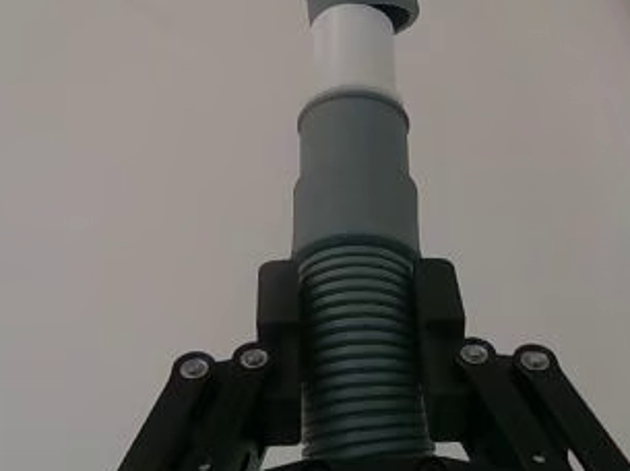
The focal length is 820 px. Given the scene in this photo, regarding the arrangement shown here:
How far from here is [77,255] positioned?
1.603ft

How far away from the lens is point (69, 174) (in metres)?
0.51

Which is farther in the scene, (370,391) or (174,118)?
(174,118)

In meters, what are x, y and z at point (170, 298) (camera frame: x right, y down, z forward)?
(-0.085, 0.037, 0.483)

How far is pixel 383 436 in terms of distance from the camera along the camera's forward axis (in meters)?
0.15

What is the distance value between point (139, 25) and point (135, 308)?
0.20 metres

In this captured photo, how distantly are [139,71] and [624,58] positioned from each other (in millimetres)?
331

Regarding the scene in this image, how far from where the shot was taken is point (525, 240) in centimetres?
50.1

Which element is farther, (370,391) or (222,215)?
(222,215)

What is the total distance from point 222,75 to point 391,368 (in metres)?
0.41

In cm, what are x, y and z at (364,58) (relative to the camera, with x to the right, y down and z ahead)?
(1.2, -4.1, 18.8)

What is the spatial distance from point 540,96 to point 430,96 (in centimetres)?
7.5

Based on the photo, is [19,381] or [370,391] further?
[19,381]

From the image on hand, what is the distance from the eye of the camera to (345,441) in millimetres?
151

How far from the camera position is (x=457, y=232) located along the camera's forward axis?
19.79 inches

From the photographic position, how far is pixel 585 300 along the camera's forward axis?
0.48m

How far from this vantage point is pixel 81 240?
1.614 feet

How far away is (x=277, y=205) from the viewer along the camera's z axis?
51.0cm

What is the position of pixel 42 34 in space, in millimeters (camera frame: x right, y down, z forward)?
(-183, -135, 540)

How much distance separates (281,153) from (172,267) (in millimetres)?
101

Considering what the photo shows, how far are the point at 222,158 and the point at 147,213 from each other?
59 millimetres
